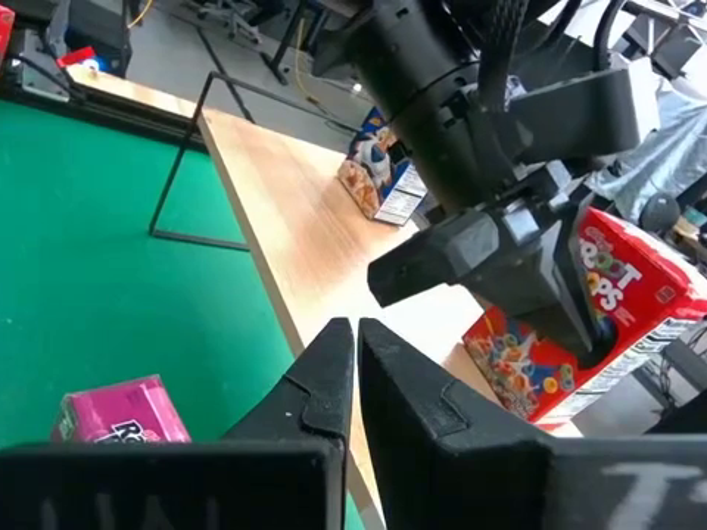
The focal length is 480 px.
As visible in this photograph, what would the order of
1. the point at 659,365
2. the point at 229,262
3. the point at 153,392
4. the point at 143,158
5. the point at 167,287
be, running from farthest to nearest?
the point at 659,365 → the point at 143,158 → the point at 229,262 → the point at 167,287 → the point at 153,392

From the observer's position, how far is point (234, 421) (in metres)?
0.365

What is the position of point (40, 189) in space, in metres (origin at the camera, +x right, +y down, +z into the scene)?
(-0.306, -0.074, 0.442)

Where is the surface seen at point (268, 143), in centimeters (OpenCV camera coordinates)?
(-7.8, -11.1, 43.1)

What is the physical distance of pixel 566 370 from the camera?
0.275 meters

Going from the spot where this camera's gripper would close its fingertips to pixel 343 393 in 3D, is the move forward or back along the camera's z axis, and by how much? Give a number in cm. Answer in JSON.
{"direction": "back", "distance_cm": 4.0}

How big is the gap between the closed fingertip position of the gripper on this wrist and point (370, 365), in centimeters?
2.1

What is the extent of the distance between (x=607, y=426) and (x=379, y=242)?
2.495 meters

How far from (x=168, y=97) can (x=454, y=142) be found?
0.663 metres

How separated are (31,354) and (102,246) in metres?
0.141

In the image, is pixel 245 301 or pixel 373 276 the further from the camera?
pixel 245 301

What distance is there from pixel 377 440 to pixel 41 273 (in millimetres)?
383

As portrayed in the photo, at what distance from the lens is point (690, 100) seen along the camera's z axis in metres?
3.835

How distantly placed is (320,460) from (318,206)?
1.168 ft

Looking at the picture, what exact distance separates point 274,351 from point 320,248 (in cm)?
15.6

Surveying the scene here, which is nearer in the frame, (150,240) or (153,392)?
(153,392)

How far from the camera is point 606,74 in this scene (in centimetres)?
19.6

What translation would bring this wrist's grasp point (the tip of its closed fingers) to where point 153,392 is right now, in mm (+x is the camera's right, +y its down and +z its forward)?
(-90, 38, 95)

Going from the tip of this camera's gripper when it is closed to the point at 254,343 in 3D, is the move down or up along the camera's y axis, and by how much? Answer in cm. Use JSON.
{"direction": "down", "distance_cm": 5.6}

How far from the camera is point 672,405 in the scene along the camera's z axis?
248.6cm

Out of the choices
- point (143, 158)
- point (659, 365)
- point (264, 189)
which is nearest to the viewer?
point (264, 189)

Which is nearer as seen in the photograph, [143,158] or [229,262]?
[229,262]

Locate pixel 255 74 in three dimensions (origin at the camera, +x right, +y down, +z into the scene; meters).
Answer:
(-0.783, -1.515, 3.729)

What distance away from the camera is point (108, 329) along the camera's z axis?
14.31 inches

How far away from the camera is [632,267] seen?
258 mm

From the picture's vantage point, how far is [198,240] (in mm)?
510

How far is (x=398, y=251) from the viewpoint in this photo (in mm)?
203
